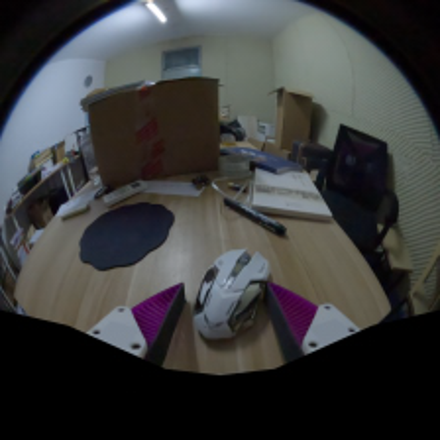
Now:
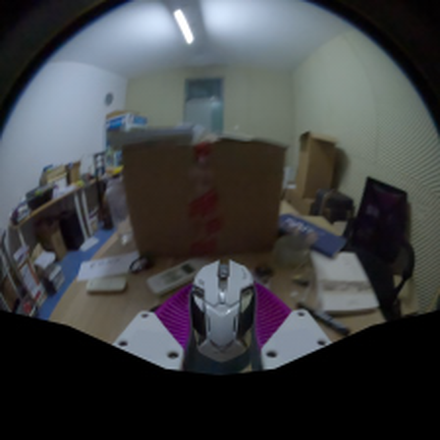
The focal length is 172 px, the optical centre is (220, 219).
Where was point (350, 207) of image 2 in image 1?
[328, 157]
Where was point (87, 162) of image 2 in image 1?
[71, 140]
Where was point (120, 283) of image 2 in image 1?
[84, 205]
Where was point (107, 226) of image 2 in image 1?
hidden
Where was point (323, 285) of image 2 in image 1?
[257, 188]
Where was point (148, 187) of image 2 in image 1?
[107, 127]
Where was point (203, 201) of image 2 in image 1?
[147, 129]
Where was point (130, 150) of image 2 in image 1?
[95, 104]
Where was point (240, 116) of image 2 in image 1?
hidden
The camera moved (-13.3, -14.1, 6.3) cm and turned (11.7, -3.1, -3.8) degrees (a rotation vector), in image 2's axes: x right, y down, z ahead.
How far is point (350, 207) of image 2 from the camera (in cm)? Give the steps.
In image 1: (328, 157)
Lens distortion: too large to triangulate
Depth ~ 144.5 cm
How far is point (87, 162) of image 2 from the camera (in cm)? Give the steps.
In image 1: (71, 140)
Lens distortion: too large to triangulate
Depth ~ 215.0 cm
